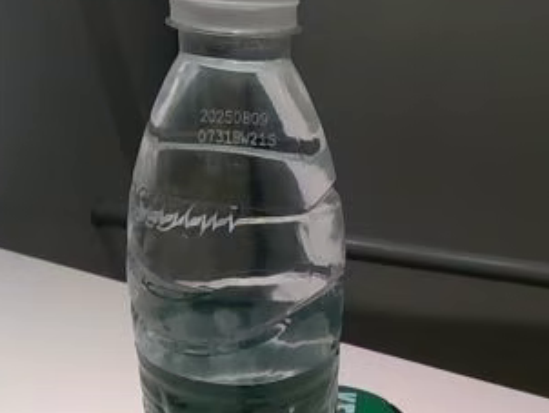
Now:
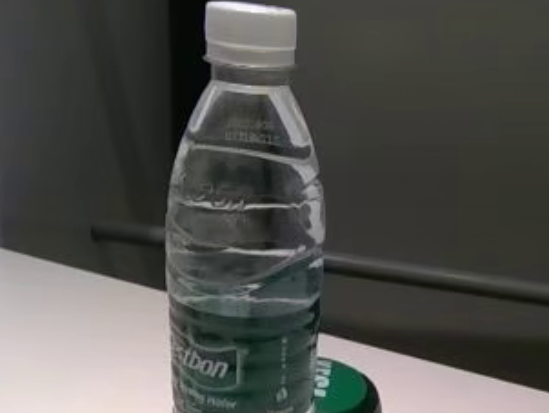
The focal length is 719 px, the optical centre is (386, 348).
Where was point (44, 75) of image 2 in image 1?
[28, 45]
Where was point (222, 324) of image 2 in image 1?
[203, 393]
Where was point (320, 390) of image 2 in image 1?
out of view
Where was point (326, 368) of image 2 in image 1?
[350, 403]
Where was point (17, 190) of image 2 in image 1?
[1, 177]
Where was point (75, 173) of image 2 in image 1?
[69, 155]
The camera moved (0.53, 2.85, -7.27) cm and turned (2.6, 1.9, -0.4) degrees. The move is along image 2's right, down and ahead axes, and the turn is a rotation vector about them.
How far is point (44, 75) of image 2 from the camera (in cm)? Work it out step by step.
Same point in image 1: (28, 45)
Lens distortion: small
Without the rotation = (28, 45) rotated by (-2.6, -1.9, 0.4) degrees = (7, 75)
Disparity in x = 7 - 44 = -37 px
Pixels from centre = 7 - 386 = -379 px
Depth = (focal length × move right - pixels from centre × move ahead) / disparity = (719 × 0.53 - (-379) × (-7.27)) / (-37) = (381.07 - 2755.33) / (-37) = -2374.26 / (-37) = 64.2 cm
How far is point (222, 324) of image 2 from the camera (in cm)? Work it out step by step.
Same point in image 1: (203, 393)
Lens distortion: small
Without the rotation = (203, 393) rotated by (-2.6, -1.9, 0.4) degrees = (176, 425)
Disparity in y = 425 - 324 = 101 px
Pixels from centre = 425 - 348 = 77 px
Depth = (focal length × move down - pixels from centre × move ahead) / disparity = (719 × 2.85 - 77 × (-7.27)) / 101 = (2049.15 - (-559.79)) / 101 = 2608.94 / 101 = 25.8 cm
